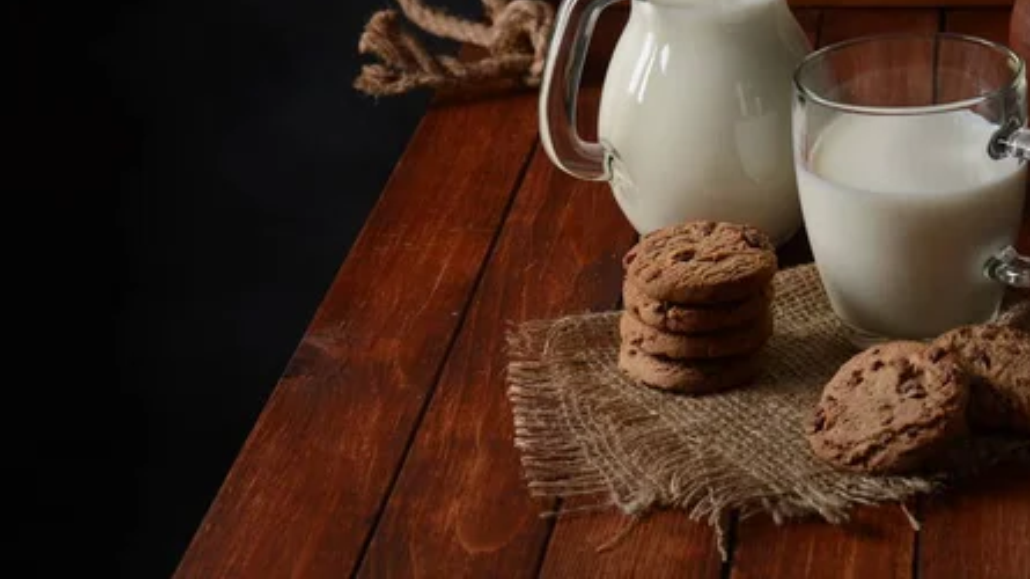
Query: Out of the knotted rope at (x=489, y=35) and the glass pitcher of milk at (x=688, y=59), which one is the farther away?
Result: knotted rope
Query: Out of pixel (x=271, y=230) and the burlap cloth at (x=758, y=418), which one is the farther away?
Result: pixel (x=271, y=230)
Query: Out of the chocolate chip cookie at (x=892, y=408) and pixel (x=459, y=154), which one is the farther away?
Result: pixel (x=459, y=154)
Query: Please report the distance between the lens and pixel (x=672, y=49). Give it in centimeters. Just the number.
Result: 127.8
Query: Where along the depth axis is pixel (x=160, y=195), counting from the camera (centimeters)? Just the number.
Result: 177.5
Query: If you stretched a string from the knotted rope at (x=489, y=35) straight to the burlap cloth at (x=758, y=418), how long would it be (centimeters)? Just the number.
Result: 42.9
